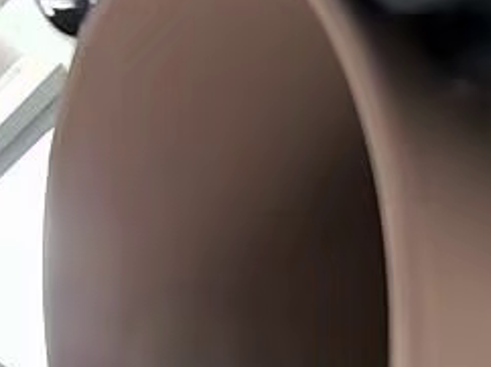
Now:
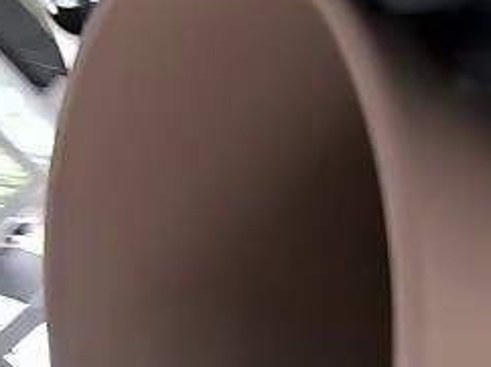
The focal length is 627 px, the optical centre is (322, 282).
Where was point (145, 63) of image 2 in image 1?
moved
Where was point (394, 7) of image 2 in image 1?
on the gripper
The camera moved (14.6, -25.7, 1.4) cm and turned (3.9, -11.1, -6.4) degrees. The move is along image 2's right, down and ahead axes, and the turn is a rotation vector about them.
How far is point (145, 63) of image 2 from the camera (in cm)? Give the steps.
Same point in image 1: it moved, so can't triangulate
Depth by eye: about 9.8 cm
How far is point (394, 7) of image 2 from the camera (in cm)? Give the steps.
Same point in image 1: it moves with the camera, so can't triangulate
Depth by eye: about 5.9 cm
